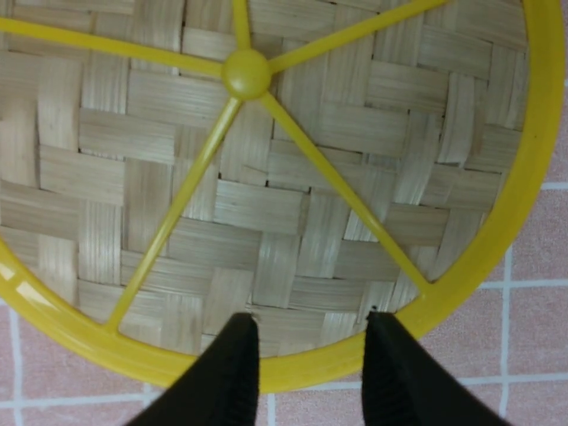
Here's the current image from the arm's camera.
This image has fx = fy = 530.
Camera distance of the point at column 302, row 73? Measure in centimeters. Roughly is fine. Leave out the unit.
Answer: 17
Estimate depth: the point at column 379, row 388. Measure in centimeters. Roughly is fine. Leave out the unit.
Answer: 10
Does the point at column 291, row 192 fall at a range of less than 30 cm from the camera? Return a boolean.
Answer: True
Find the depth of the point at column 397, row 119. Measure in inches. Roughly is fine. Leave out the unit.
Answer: 7
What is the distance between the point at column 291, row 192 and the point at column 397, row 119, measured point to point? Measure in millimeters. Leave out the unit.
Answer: 42
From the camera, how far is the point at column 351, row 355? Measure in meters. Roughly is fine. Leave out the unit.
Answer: 0.19
